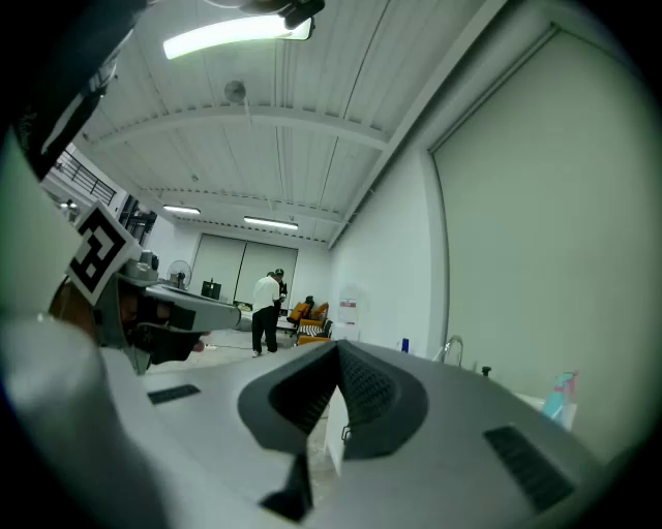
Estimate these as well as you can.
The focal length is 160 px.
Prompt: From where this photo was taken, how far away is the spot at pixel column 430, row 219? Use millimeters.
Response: 1001 millimeters

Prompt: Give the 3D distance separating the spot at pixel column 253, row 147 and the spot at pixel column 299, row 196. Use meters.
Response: 1.204 meters

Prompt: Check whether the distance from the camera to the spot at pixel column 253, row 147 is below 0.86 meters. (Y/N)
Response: N

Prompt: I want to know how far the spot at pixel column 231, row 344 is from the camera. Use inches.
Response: 102.6 inches

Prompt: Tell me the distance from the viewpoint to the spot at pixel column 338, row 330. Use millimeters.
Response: 1746 millimeters

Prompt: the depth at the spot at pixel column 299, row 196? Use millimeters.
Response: 2771 millimeters

